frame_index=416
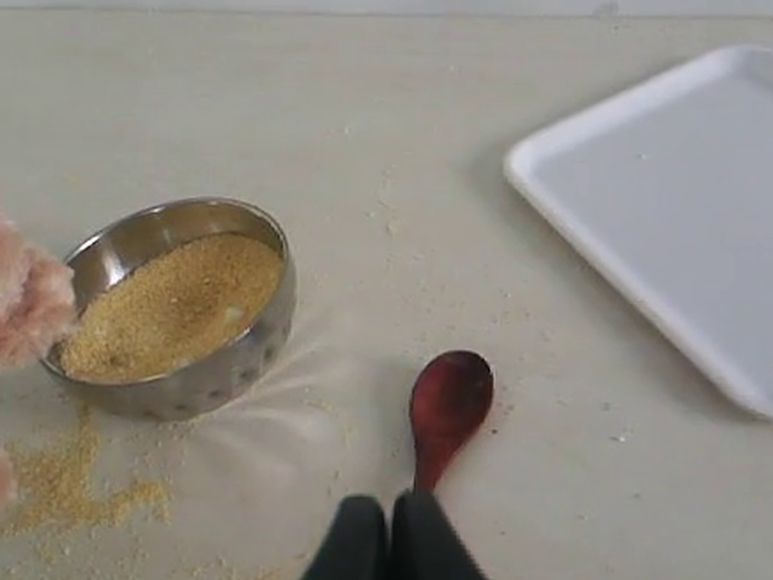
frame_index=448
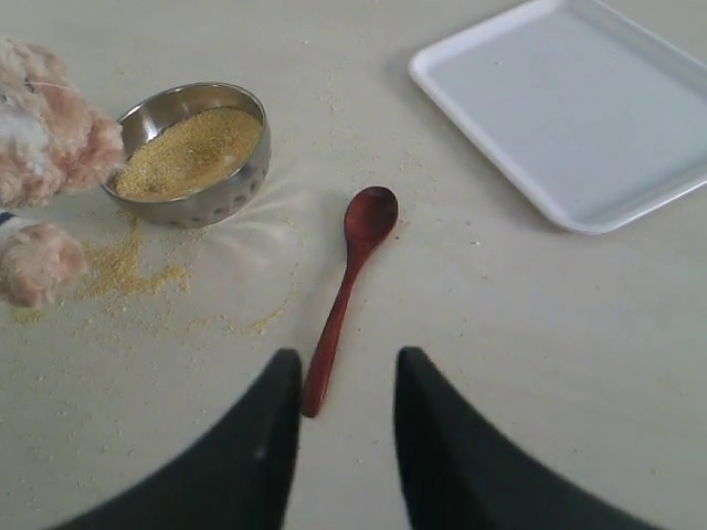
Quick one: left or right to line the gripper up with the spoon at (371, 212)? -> right
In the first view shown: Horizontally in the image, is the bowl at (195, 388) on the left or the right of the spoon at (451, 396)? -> left
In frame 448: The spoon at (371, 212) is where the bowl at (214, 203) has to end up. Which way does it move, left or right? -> right
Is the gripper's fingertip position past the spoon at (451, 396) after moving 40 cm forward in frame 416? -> yes
